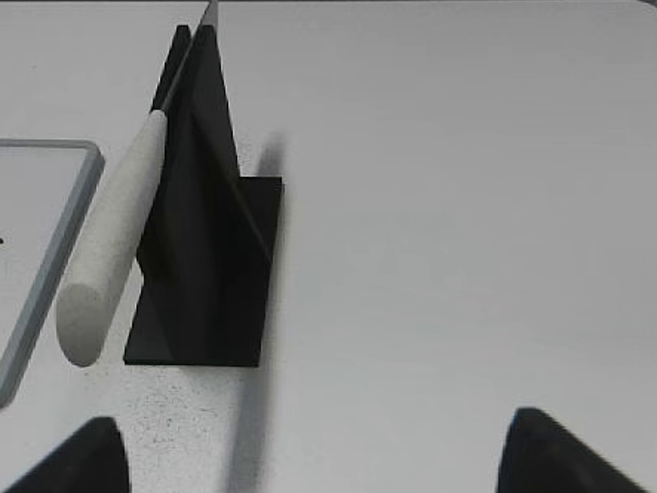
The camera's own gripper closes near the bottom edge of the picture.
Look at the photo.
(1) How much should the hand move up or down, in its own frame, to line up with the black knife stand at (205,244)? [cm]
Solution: down 5.4 centimeters
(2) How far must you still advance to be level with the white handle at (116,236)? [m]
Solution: 0.166 meters
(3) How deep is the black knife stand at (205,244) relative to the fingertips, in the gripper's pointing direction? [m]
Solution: 0.283 meters
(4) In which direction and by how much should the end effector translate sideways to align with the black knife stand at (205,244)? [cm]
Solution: left 5.7 centimeters
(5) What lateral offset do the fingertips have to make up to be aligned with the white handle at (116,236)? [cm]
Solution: left 7.3 centimeters
